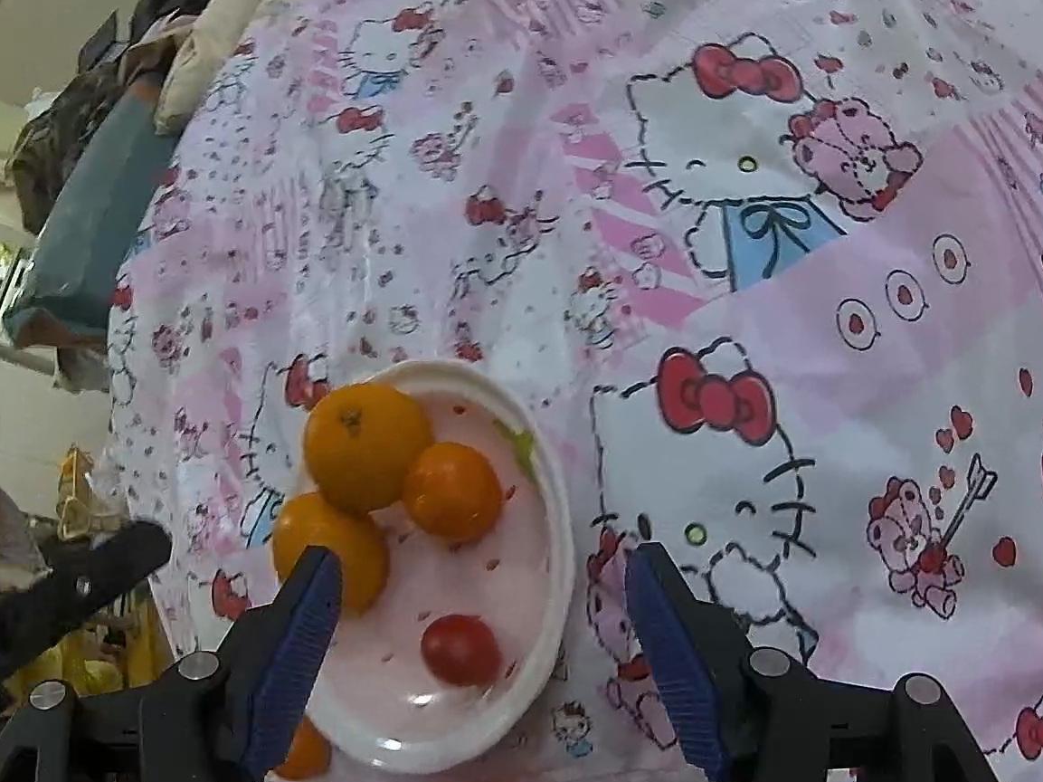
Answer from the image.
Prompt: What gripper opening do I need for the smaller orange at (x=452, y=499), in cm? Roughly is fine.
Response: 4 cm

